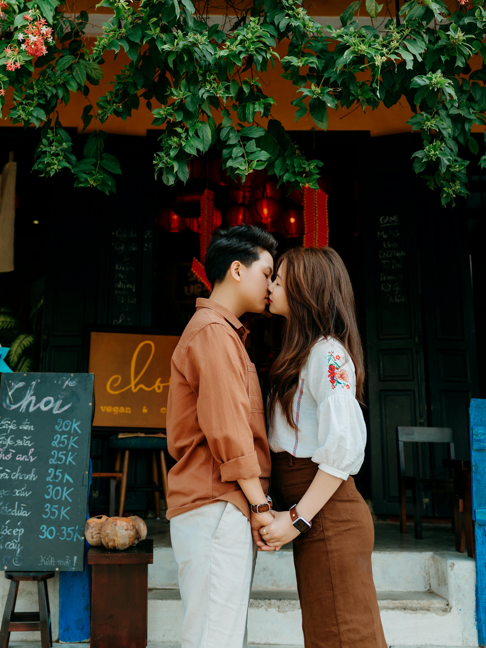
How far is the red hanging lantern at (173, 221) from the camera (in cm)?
739.1
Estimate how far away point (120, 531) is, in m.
3.479
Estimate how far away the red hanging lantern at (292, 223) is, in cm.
732.0
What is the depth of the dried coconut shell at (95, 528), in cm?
355.9
